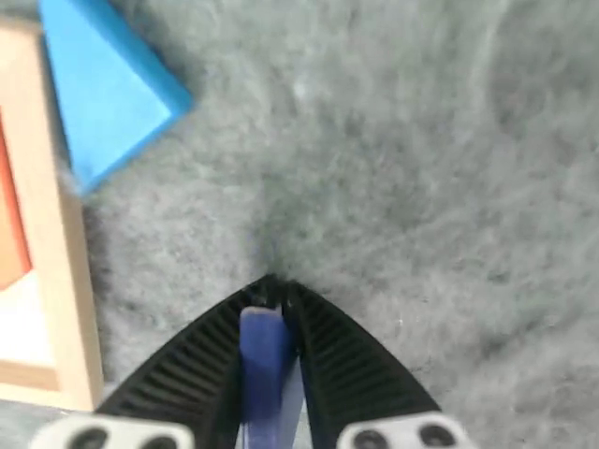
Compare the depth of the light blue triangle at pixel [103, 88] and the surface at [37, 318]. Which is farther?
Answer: The surface at [37, 318].
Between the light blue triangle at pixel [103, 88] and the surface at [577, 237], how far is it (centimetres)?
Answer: 10.8 cm.
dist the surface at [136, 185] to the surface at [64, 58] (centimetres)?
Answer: 3.3 cm.
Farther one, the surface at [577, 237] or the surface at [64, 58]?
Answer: The surface at [577, 237].
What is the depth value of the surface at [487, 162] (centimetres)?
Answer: 9.1 cm.
